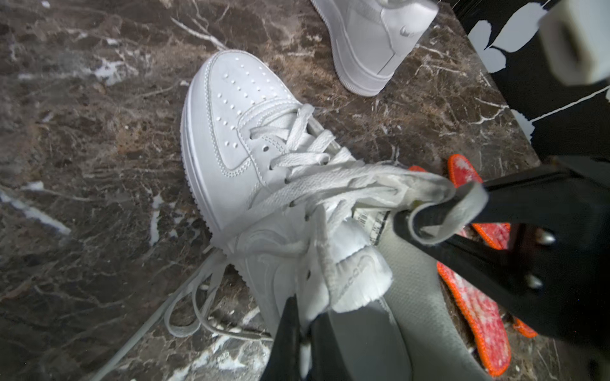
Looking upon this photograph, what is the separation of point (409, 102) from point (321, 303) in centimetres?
36.7

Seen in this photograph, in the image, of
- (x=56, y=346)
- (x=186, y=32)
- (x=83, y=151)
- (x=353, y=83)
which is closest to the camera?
(x=56, y=346)

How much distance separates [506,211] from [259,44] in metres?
0.296

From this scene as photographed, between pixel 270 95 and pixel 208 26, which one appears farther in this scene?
pixel 208 26

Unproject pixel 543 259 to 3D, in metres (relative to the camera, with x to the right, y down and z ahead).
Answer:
(0.110, 0.032, 0.096)

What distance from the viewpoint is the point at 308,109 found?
0.535 ft

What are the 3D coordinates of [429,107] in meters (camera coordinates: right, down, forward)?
(0.224, -0.125, 0.369)

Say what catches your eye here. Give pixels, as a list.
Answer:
- grey insole (413, 296)

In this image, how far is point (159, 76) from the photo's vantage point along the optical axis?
218 millimetres

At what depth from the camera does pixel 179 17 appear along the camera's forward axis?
9.83 inches

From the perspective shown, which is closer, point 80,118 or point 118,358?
point 118,358

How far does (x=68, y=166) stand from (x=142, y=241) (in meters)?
0.080

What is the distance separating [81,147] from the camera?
0.575 ft

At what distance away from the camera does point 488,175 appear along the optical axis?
36.2 cm

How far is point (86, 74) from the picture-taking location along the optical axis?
19.5cm

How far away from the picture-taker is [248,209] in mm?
134

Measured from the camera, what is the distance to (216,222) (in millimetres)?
141

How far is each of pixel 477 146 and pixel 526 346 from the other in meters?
0.280
